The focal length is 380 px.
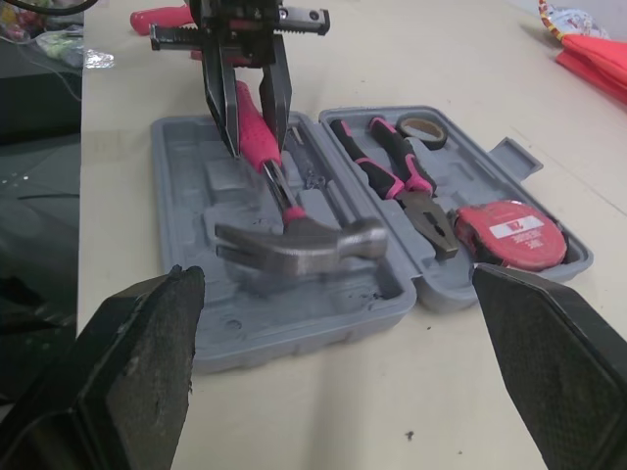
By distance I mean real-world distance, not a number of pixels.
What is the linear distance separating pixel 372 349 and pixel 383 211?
9.0 centimetres

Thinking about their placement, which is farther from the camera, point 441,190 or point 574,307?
point 441,190

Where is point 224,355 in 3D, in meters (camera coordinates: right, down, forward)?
(-0.039, 0.052, 0.161)

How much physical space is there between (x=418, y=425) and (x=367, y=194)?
141 mm

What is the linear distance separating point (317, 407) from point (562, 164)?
13.02 inches

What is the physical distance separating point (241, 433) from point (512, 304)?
0.127 m

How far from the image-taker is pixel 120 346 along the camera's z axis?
0.192 feet

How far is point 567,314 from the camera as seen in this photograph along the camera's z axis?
0.066 metres

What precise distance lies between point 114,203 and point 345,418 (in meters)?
0.188

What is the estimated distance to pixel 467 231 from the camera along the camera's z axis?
0.247 metres

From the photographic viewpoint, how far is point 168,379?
7.2cm

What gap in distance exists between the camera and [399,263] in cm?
21.1

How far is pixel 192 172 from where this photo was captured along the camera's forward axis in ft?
0.859

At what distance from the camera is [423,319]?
210 millimetres

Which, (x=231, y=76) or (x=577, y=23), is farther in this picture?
(x=577, y=23)

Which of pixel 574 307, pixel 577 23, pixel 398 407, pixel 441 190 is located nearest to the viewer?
pixel 574 307

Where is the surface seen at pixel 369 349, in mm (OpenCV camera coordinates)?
(27, 58, 193)

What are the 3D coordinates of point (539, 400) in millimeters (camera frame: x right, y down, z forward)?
(43, 32, 72)

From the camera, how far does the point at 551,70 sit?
0.542 metres

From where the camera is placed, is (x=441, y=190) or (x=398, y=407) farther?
(x=441, y=190)

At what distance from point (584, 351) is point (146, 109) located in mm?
348

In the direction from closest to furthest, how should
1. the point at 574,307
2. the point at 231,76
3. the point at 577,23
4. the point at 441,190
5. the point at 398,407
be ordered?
the point at 574,307
the point at 398,407
the point at 231,76
the point at 441,190
the point at 577,23

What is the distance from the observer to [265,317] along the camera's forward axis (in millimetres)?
190
